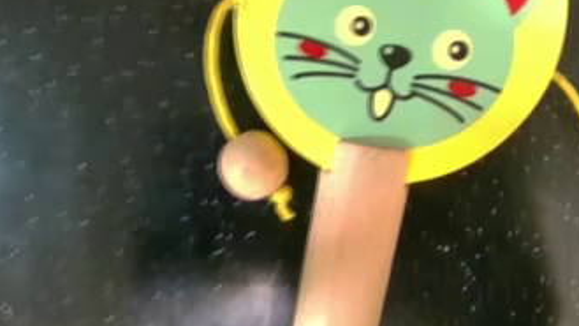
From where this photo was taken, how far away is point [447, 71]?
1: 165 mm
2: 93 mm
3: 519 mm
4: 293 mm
2: 93 mm
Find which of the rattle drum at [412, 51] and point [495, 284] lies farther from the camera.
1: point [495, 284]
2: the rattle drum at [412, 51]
1: point [495, 284]
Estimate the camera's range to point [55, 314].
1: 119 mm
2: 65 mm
1: 119 mm
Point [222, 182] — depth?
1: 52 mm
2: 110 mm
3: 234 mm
2: 110 mm
